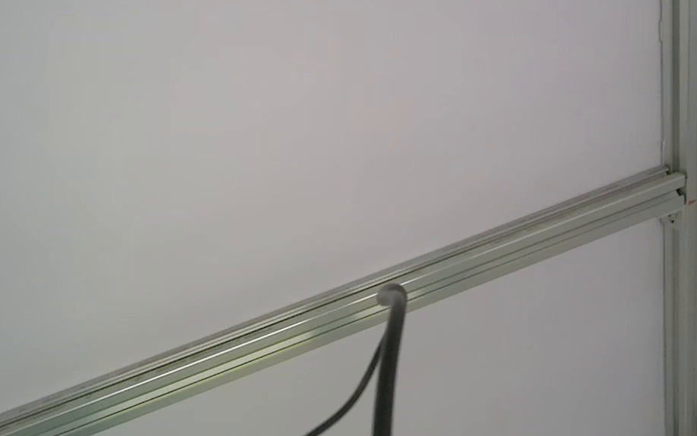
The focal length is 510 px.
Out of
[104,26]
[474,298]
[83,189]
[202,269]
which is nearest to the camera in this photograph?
[104,26]

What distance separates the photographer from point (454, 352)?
0.497m

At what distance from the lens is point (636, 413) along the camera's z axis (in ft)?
1.912

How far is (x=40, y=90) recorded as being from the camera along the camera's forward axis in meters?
0.361

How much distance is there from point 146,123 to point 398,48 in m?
0.191

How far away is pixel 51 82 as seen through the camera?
36.0cm

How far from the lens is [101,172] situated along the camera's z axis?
38.5 centimetres

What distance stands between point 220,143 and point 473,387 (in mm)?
337

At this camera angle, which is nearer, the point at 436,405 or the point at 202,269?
the point at 202,269

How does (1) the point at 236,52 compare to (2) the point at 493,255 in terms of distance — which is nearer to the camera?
(1) the point at 236,52

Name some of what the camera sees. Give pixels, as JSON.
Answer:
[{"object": "black cable", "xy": [386, 384]}]

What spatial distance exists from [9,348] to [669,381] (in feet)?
2.170

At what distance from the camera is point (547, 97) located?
0.425 metres

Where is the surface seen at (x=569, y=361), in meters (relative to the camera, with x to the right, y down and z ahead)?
(0.239, 0.145, 0.532)

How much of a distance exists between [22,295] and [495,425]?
0.460 meters

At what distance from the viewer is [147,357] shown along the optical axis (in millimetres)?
444

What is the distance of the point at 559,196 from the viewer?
462mm

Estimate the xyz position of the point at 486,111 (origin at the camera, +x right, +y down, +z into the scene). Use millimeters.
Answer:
(116, -82, 420)
